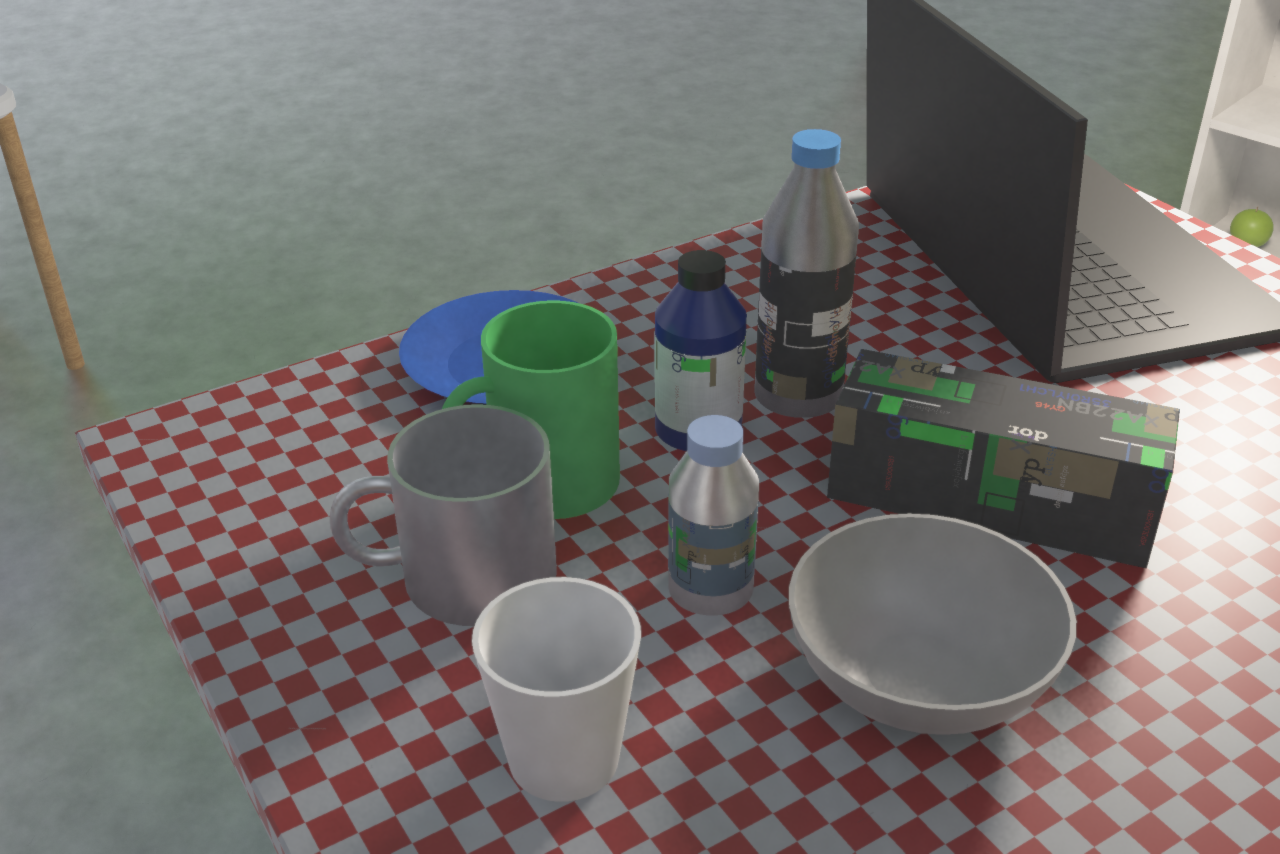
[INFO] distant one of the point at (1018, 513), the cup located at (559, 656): the point at (1018, 513)
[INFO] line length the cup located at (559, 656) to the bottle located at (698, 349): 245 millimeters
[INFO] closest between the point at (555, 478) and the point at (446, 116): the point at (555, 478)
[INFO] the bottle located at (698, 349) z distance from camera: 873 millimeters
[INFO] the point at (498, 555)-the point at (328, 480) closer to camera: the point at (498, 555)
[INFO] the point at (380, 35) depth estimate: 3445 millimeters
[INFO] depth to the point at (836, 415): 841 millimeters
